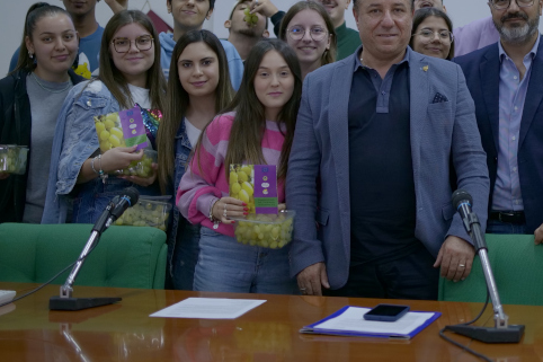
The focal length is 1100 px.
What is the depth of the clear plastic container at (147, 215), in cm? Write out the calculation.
Endpoints: (115, 221), (167, 228)
Actual size ≈ 16.2 cm
Apparent size = sqrt((167 - 115)^2 + (228 - 221)^2) = 52 px
Distance from the camera = focal length * actual size / apparent size = 1100 * 16.2 / 52 = 342.7 cm
